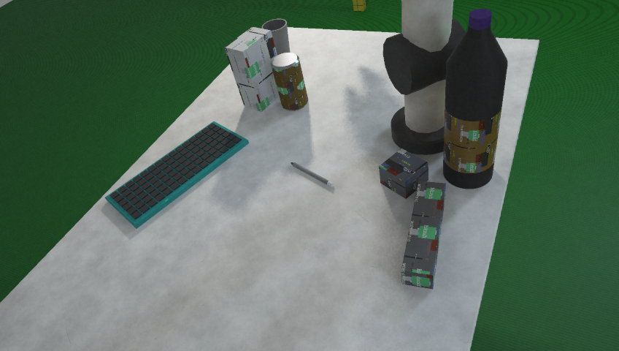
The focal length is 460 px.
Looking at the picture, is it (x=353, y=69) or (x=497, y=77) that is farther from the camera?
(x=353, y=69)

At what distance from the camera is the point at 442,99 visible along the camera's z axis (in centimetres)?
85.0

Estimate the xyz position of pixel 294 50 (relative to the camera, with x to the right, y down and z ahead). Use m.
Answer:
(-0.043, -0.354, 1.294)

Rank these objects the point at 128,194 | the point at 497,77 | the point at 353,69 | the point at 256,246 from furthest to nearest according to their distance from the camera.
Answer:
1. the point at 353,69
2. the point at 128,194
3. the point at 256,246
4. the point at 497,77

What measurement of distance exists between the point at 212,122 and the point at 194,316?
505mm

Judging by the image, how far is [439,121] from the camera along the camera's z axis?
34.63 inches

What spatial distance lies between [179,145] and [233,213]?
267mm

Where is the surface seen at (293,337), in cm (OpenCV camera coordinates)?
(-2.4, 24.1, 67.9)

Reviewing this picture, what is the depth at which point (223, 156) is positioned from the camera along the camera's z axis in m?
0.99

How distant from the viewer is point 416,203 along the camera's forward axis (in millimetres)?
769

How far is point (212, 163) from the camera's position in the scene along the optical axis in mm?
981

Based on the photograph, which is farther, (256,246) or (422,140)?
(422,140)

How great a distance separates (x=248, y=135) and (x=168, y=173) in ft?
0.65

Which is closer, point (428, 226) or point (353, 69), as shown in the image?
point (428, 226)

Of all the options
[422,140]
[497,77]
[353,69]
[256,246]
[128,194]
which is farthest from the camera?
[353,69]

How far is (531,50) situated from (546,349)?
808 millimetres

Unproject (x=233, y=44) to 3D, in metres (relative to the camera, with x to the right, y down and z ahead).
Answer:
(-0.170, -0.293, 1.025)

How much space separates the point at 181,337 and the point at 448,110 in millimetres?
556

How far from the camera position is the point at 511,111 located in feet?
3.10

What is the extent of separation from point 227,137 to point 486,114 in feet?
1.86

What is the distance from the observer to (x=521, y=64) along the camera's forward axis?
41.49 inches

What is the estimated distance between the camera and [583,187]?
64.00 inches

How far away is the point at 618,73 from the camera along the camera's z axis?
6.662 ft
